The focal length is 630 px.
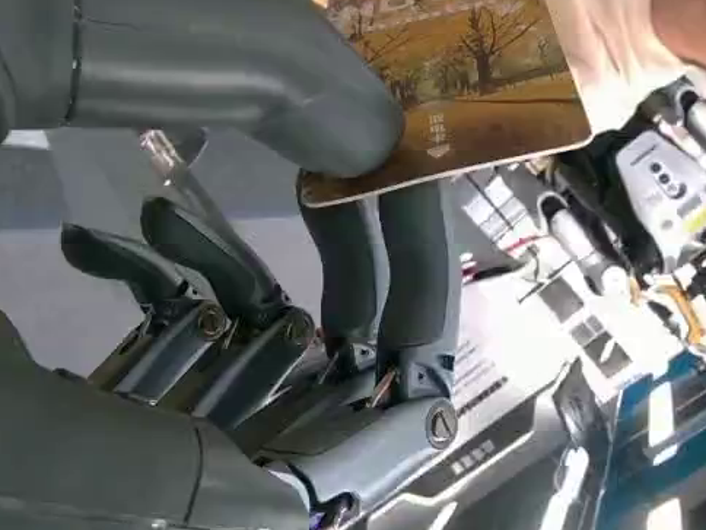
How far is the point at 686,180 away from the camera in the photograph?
1826mm

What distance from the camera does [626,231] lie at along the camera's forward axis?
193.1 cm

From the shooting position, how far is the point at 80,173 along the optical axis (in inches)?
63.95

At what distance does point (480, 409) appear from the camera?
294.52 inches

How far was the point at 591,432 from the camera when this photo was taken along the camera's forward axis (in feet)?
15.764

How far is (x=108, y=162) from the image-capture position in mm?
1599

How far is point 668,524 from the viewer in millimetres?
3239

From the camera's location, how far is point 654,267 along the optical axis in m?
1.876

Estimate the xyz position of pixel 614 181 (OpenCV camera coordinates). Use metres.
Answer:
(0.809, -0.256, 1.906)

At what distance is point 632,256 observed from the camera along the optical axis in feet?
6.316
